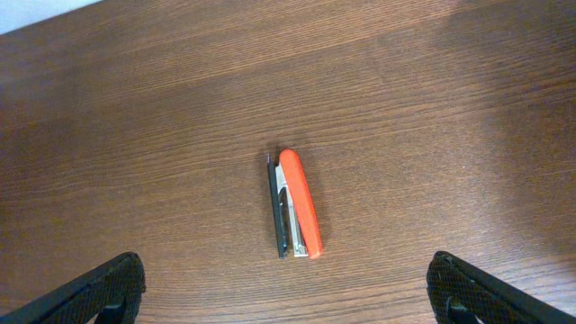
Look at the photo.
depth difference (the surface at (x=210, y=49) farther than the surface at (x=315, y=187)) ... 49 mm.
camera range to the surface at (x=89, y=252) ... 341 mm.
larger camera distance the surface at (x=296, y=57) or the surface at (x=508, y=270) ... The surface at (x=296, y=57).
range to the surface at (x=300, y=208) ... 273 mm.
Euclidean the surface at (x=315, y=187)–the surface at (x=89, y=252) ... 278 mm.
